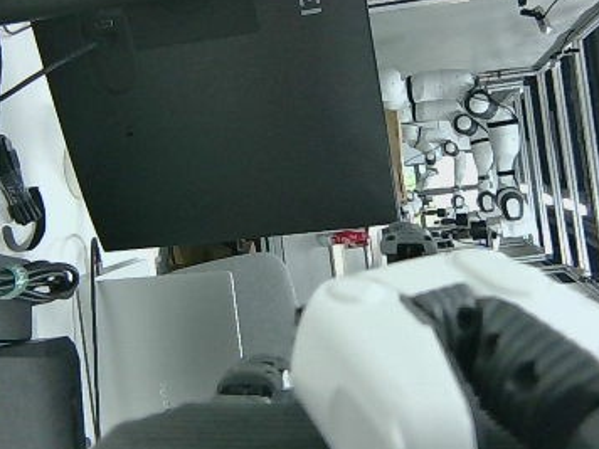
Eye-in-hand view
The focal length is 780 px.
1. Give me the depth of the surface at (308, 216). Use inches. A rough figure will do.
30 inches
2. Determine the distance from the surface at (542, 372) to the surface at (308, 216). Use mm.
674 millimeters
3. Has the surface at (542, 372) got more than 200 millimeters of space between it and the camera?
Nope
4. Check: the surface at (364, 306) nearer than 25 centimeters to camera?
Yep
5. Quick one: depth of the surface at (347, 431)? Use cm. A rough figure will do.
9 centimeters
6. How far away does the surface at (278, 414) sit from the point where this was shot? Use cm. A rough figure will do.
11 centimeters
